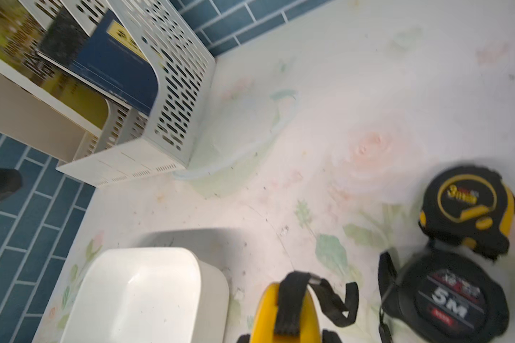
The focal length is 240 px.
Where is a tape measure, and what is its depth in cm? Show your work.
Location: (471, 205)
Edges: (458, 244), (485, 167)
Size in pixels = √((485 − 458)² + (244 − 167)²) = 82 px
Actual size ≈ 6.3 cm
Depth = focal length × actual size ÷ size in pixels = 240 × 6.3 ÷ 82 = 18.4 cm
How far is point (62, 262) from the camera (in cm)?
60.5
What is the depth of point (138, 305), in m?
0.381
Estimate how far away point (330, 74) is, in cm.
37.2
